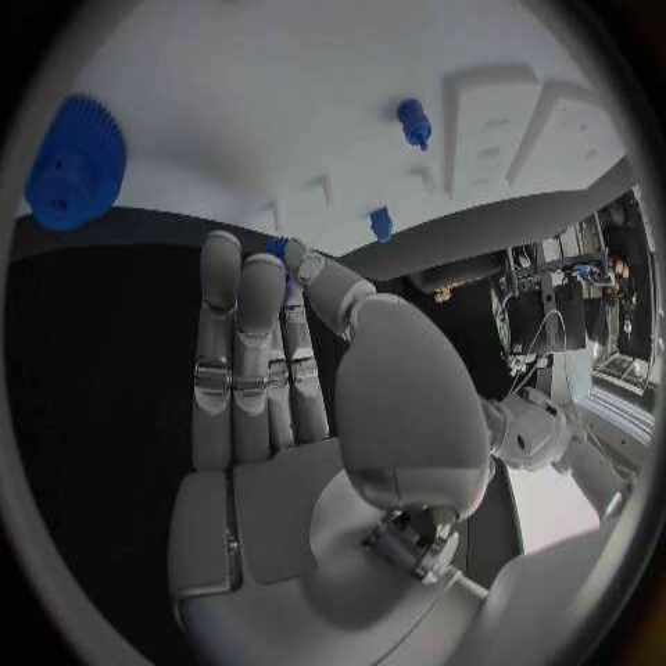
real distance point (260, 164) to point (361, 208) (millimeters) ... 101
closest between point (203, 149) and point (361, 208) ... point (203, 149)
point (203, 149) distance from point (418, 279) (millimeters) ... 1267
depth of point (311, 204) (millimeters) ... 138
point (260, 164) distance to camera (millimeters) ... 86
front-most of point (418, 279), point (254, 138) ... point (254, 138)
depth of point (330, 125) (millimeters) ... 71
